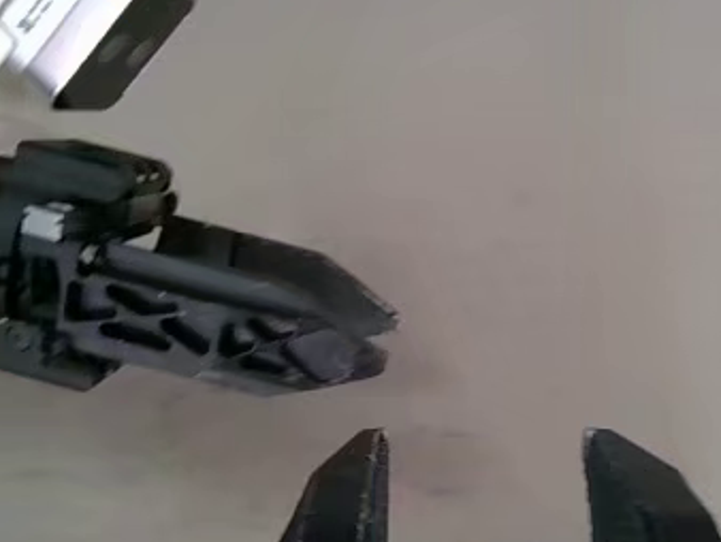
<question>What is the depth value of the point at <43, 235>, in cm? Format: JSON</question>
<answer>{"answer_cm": 19}</answer>
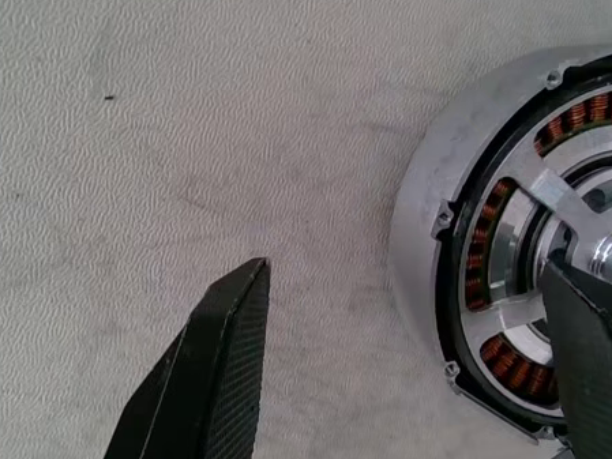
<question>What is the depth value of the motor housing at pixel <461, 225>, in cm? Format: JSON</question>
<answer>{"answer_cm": 11}</answer>
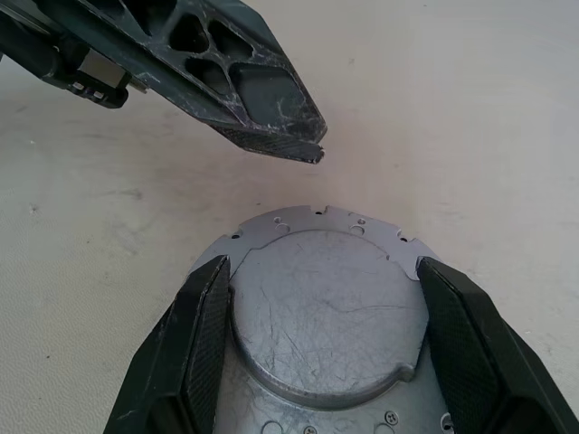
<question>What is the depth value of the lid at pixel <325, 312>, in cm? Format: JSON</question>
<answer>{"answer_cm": 10}</answer>
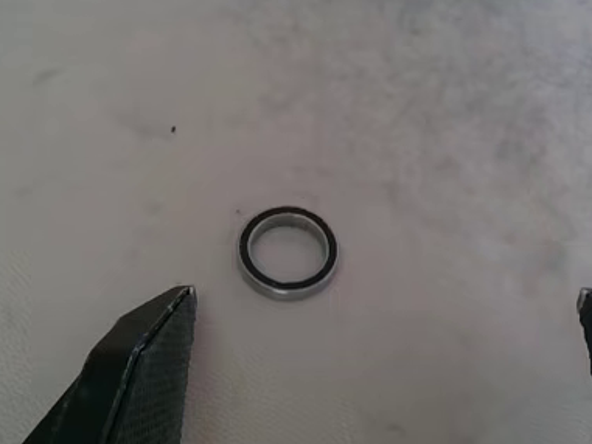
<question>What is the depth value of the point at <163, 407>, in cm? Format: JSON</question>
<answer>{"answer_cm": 9}</answer>
